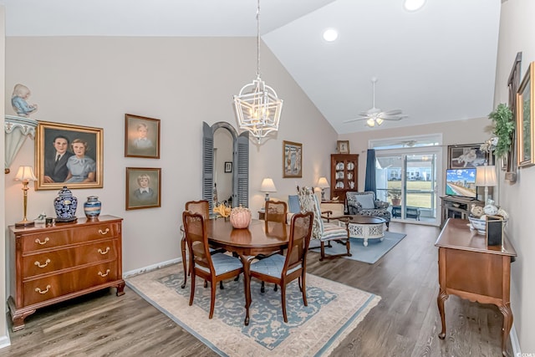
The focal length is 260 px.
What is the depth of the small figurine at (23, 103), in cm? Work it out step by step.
Edges: (24, 85), (24, 117)
Actual span ~ 29.8 cm
Span in pixels = 117 - 85 = 32 px
Distance = focal length * actual span / span in pixels = 260 * 29.8 / 32 = 242.1 cm
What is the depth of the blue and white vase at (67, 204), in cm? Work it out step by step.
Edges: (65, 186), (65, 222)
Actual span ~ 37.1 cm
Span in pixels = 222 - 186 = 36 px
Distance = focal length * actual span / span in pixels = 260 * 37.1 / 36 = 267.9 cm
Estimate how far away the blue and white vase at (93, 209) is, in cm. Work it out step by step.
Edges: (92, 195), (92, 218)
Actual span ~ 26.1 cm
Span in pixels = 218 - 195 = 23 px
Distance = focal length * actual span / span in pixels = 260 * 26.1 / 23 = 295.0 cm
